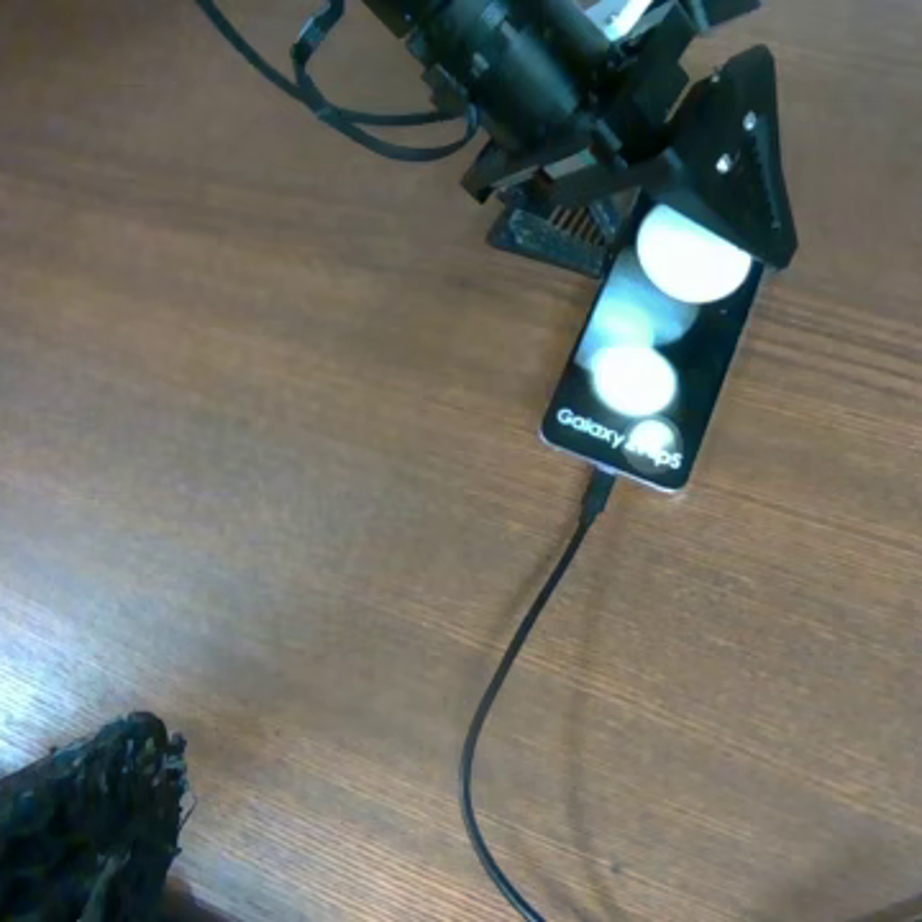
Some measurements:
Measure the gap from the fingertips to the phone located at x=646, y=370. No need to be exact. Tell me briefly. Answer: Around 313 millimetres, I'd say.
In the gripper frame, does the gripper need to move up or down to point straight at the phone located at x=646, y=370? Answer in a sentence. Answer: Shift down.
